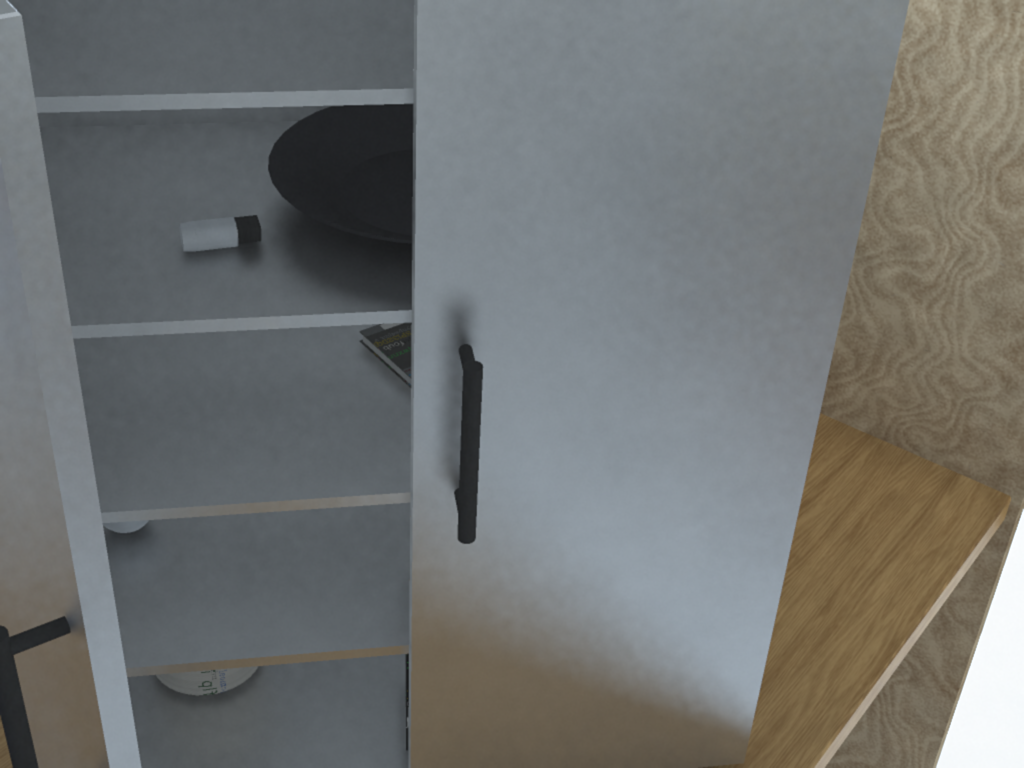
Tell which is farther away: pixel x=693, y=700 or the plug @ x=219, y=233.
pixel x=693, y=700
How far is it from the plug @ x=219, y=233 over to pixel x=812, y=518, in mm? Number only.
677
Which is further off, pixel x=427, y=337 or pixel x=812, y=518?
pixel x=812, y=518
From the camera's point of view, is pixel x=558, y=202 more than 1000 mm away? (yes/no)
No
